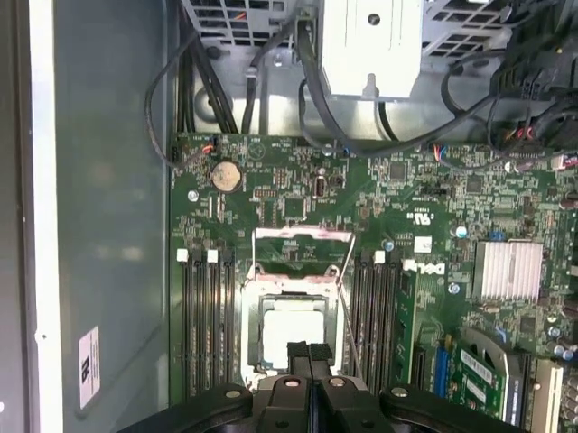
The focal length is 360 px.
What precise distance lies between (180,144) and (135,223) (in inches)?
3.04

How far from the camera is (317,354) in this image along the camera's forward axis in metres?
0.15

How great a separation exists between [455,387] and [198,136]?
0.26m

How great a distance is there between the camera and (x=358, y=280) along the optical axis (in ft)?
0.87

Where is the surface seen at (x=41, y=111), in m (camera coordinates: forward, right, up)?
(0.106, -0.075, 0.033)

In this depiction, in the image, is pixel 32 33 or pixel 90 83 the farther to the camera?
pixel 90 83

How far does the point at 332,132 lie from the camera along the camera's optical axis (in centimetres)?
20.7

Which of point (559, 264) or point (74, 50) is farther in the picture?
point (559, 264)

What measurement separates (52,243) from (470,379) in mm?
249

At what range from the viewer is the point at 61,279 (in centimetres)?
13.3

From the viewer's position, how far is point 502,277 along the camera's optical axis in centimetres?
26.2

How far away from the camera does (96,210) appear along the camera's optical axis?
15.7cm

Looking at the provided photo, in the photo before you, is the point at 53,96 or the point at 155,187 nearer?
the point at 53,96

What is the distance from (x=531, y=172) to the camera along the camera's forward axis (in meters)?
0.27

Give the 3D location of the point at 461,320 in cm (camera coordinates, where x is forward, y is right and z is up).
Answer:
(27.4, 13.3, -7.7)

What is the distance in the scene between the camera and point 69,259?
0.448 ft

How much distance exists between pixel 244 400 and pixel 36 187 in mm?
89
